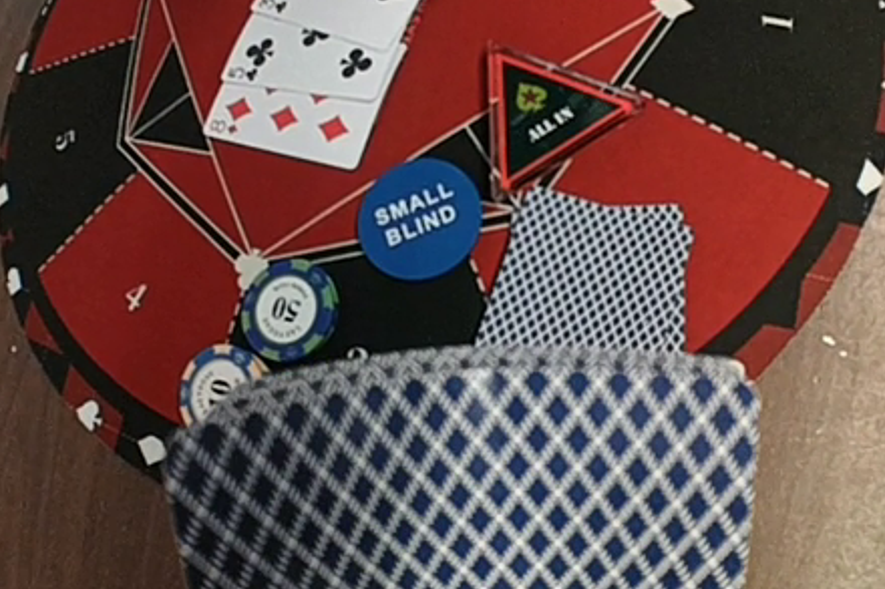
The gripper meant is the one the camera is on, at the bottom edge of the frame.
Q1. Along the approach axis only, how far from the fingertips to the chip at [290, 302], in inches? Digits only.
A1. 6.0

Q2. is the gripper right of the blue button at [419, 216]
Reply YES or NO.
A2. YES.

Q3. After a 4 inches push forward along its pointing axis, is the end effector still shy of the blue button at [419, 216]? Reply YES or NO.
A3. YES.

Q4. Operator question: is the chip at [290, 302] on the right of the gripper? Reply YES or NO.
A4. NO.

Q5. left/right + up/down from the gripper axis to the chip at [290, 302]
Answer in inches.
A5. left by 3.1, down by 1.6

